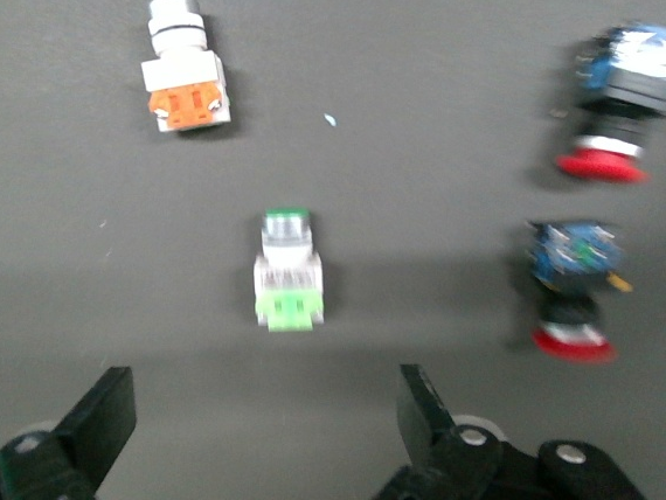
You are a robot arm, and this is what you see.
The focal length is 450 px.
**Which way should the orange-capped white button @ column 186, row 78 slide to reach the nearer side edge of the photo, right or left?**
left

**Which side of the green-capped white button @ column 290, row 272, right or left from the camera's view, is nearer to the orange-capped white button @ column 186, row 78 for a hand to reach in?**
left

